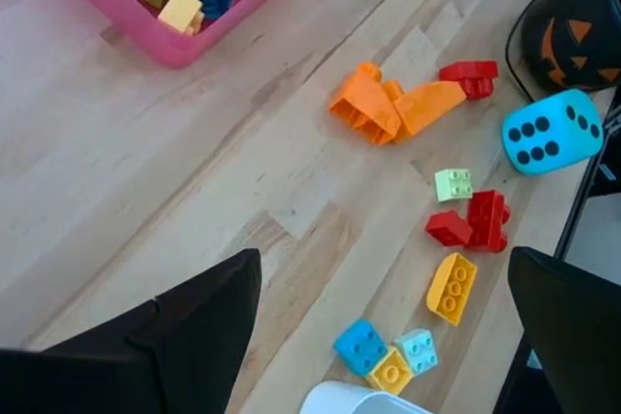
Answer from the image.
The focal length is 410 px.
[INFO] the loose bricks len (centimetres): 6
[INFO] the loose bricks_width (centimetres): 4
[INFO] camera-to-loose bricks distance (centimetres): 40
